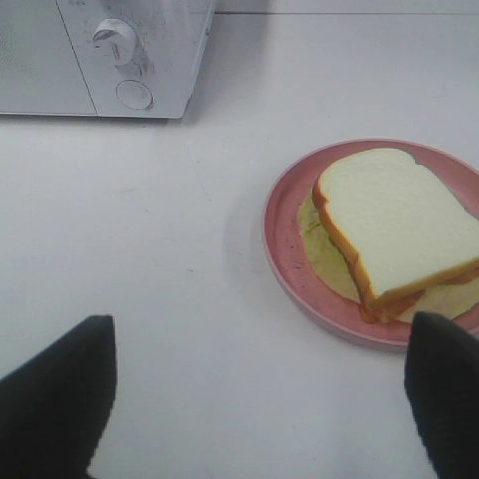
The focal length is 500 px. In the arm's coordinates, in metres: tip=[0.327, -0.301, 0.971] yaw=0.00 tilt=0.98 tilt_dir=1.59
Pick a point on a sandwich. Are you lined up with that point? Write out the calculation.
Sandwich: pixel (403, 230)
Spot straight below the gripper: below the picture
Gap right in the picture ≈ 0.110 m
Gap up in the picture ≈ 0.169 m
Picture right, in the arm's axes = (cos(yaw), sin(yaw)) = (cos(0.00), sin(0.00)) = (1.000, 0.000)
Picture up, in the arm's axes = (-sin(yaw), cos(yaw)) = (0.000, 1.000)
Move = gap right · picture right + gap up · picture up = 0.110 · (1.000, 0.000) + 0.169 · (0.000, 1.000) = (0.110, 0.169) m
Goal = tip + move = (0.327, -0.301) + (0.110, 0.169) = (0.437, -0.132) m
Length of the move = √(0.110² + 0.169²) = 0.202 m
Lined up (within 0.02 m)? 0.202 ≥ 0.02, so no
